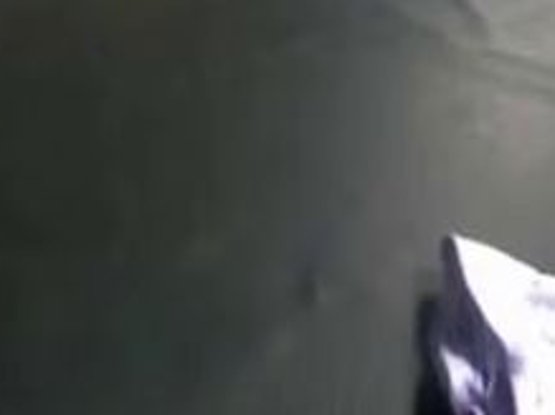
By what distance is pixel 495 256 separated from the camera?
0.28 meters

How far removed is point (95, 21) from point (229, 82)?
66 mm

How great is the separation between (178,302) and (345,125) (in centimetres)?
12.6

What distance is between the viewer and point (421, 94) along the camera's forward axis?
1.281 ft

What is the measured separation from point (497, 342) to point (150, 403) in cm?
9.9

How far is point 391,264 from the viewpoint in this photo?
292 millimetres

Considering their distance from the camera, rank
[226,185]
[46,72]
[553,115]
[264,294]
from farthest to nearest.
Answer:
[553,115], [46,72], [226,185], [264,294]

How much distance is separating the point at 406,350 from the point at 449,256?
36mm

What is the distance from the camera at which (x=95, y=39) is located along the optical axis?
0.38 meters

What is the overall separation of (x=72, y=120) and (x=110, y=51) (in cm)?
5.4

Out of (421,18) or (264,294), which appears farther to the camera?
(421,18)

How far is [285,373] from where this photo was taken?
0.25 metres

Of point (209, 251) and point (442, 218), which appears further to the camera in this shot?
point (442, 218)

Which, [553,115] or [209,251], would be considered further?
[553,115]

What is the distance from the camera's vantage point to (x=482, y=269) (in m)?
0.27

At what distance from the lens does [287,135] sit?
34.7cm

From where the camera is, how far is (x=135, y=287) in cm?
26.8

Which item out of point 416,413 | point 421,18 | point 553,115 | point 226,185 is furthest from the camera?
point 421,18

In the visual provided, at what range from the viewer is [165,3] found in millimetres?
416

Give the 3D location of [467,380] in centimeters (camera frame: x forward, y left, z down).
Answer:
(23.9, -5.5, 5.1)

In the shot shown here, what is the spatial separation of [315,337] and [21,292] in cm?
8.4

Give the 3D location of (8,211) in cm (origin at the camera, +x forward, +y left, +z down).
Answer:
(28.8, 8.1, 0.2)

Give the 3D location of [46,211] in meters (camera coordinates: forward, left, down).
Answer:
(0.290, 0.070, 0.002)
